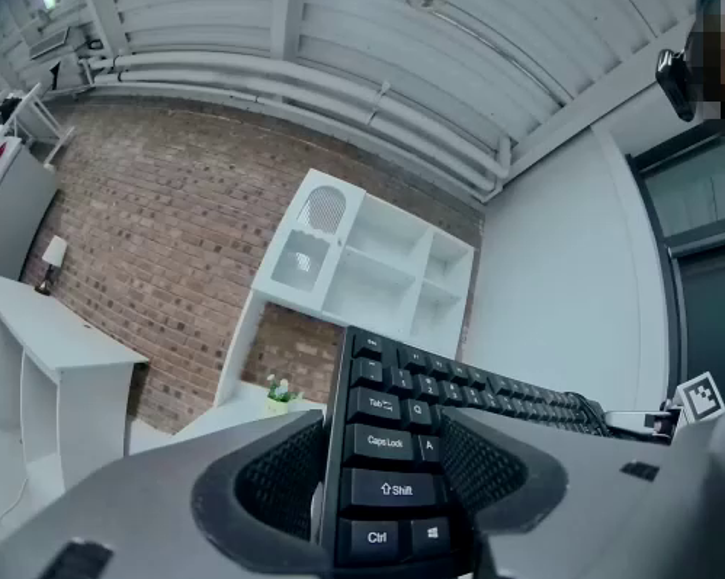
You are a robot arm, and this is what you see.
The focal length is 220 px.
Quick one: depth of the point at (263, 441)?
Approximately 69 mm.
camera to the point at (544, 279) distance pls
984 mm from the camera.
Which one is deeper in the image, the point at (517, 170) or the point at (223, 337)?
I think the point at (517, 170).
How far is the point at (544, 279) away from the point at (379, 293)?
I get 943 mm.
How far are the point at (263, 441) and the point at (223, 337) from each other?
Roughly 1226 mm in a straight line.
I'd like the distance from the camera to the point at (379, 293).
Approximately 1241 mm.
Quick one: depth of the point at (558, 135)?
That's 920 mm.
